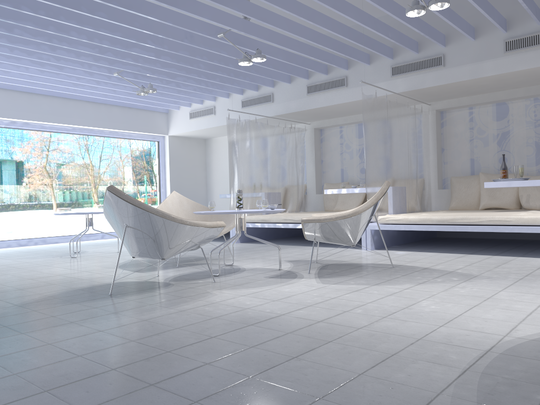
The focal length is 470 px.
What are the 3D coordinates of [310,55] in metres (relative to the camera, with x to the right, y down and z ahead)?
(0.53, -1.90, 6.04)

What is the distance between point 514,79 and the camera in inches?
225

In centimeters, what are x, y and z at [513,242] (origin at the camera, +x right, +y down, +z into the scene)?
(305, 50, 586)

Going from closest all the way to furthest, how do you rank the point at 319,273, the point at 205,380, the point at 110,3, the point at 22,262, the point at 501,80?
the point at 205,380 → the point at 319,273 → the point at 110,3 → the point at 22,262 → the point at 501,80

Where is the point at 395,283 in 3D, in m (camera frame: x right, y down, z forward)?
(0.89, 0.58, 3.33)

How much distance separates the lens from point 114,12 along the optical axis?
4689mm

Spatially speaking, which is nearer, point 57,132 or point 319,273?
point 319,273

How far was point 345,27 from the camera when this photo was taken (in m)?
5.35

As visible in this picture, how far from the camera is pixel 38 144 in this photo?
9285mm

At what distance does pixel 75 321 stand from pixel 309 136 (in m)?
6.45

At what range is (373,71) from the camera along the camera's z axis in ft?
21.2

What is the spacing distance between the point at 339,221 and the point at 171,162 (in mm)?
6431

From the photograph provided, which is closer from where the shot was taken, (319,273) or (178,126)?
(319,273)

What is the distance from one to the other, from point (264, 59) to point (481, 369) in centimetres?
445

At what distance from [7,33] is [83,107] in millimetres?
3256

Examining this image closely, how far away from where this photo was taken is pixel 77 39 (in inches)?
203

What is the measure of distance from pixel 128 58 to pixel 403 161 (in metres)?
3.83

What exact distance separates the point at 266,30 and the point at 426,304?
3852 mm

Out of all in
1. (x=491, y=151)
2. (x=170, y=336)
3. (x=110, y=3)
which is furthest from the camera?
(x=491, y=151)

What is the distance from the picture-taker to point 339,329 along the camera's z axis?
86.4 inches

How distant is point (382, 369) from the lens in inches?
65.9

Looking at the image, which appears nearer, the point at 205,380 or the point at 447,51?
the point at 205,380

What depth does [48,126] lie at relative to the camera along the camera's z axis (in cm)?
781
